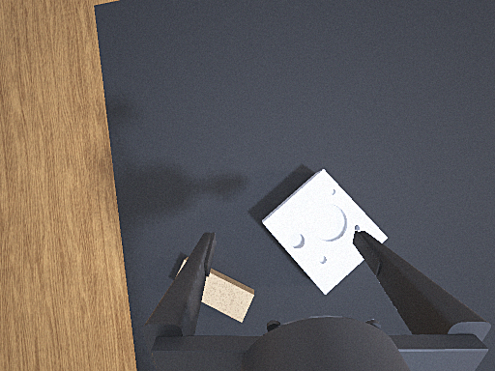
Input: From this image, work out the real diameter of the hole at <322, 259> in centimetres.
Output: 1
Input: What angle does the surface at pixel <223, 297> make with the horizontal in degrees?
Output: 0
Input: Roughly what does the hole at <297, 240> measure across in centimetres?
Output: 2
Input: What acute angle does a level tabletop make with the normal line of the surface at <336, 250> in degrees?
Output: 90
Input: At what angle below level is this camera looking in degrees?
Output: 84
